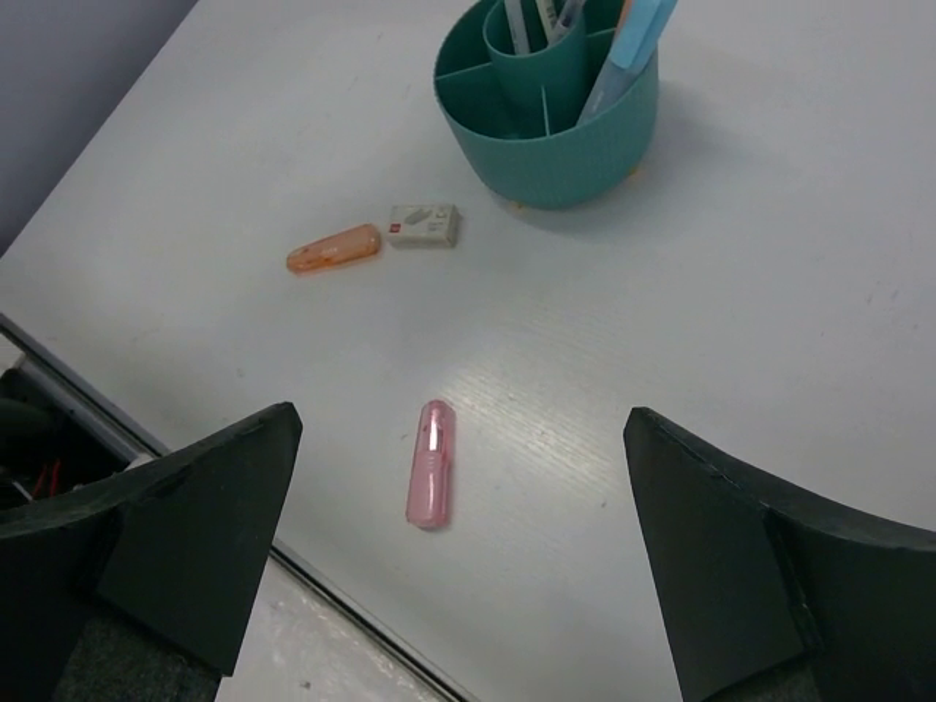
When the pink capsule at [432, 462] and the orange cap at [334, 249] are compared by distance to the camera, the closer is the pink capsule.
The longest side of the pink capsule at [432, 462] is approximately 8.6 centimetres.
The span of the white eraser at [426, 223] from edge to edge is 3.4 centimetres.
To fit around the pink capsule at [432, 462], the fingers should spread 2.6 centimetres.
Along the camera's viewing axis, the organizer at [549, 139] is 34.5 centimetres out.
